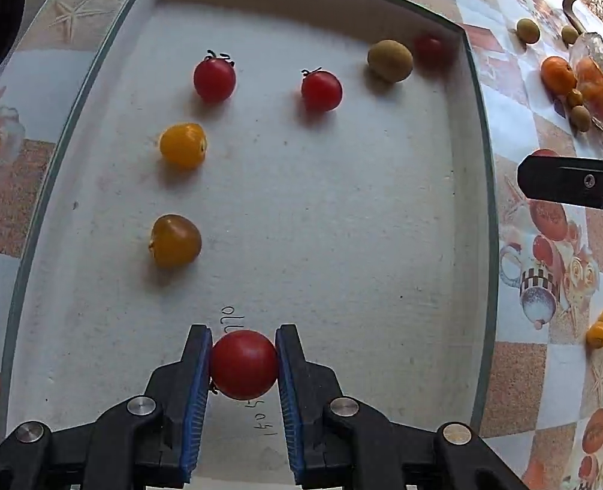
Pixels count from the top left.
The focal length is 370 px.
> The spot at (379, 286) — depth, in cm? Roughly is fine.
18 cm
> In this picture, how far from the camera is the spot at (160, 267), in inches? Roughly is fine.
6 in
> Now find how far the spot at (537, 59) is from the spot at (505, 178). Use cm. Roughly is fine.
19 cm
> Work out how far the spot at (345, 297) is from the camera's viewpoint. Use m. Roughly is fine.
0.18 m
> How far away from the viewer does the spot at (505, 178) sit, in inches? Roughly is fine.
9 in
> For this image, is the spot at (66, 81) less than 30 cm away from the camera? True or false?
true
